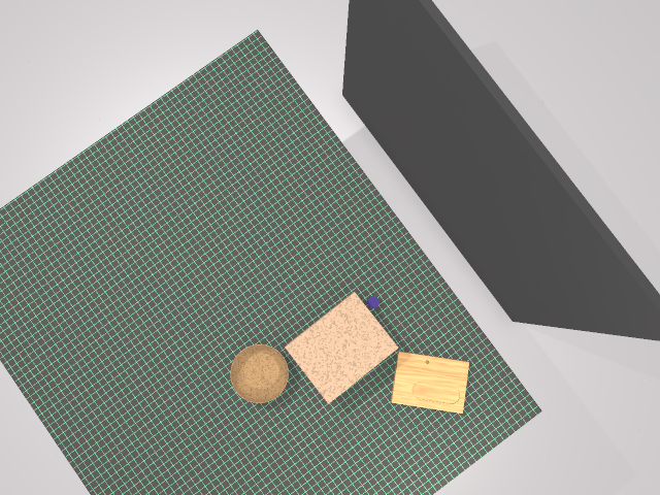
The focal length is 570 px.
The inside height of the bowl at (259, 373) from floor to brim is 3.7 centimetres.
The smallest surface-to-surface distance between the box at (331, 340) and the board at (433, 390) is 1.4 centimetres.
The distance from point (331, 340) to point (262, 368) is 16.6 centimetres.
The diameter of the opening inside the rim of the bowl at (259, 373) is 11.1 centimetres.
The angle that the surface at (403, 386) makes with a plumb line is 90°.
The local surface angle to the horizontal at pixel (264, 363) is 0°.
